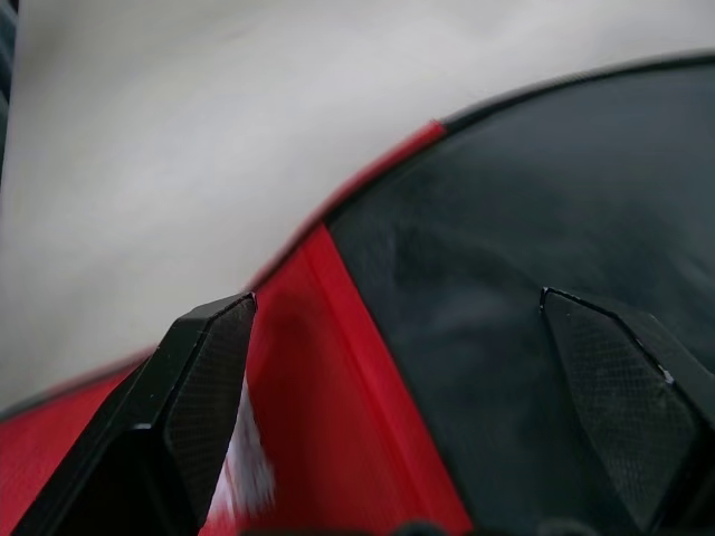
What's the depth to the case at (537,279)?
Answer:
I'd estimate 10.2 centimeters.
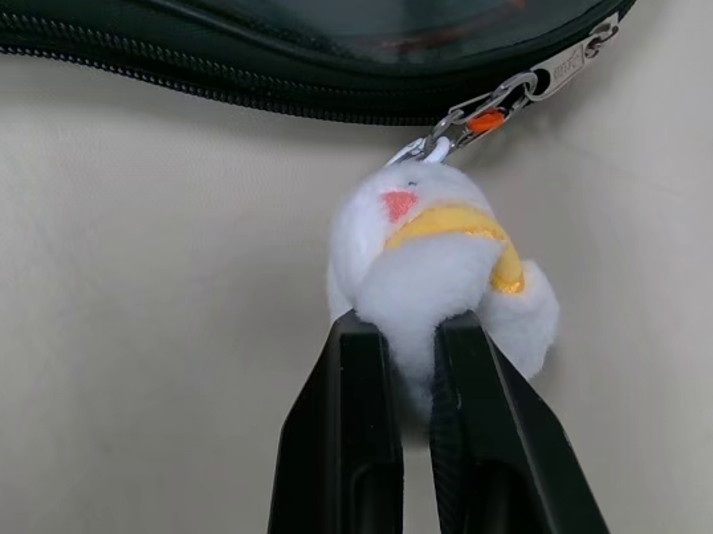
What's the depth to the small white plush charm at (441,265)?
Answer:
I'd estimate 8.1 centimeters.
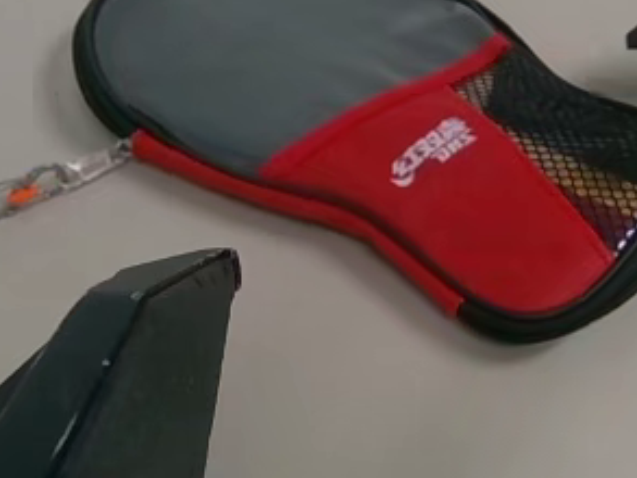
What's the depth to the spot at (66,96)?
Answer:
I'd estimate 39.4 centimeters.
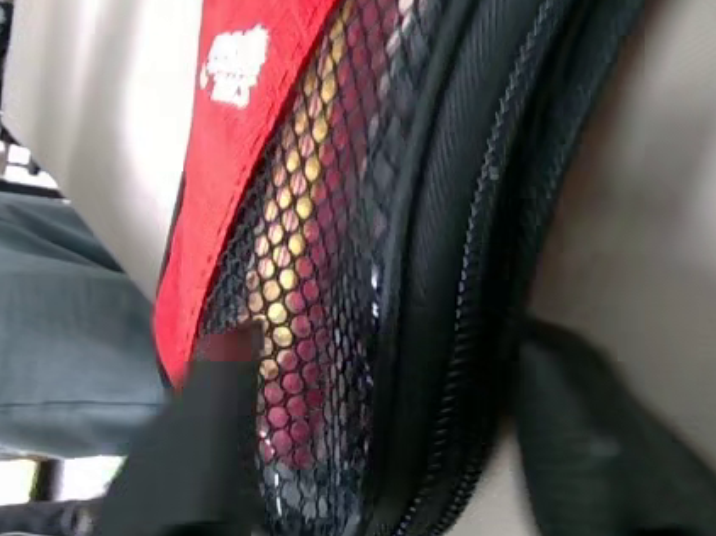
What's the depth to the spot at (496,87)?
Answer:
I'd estimate 7.7 centimeters.
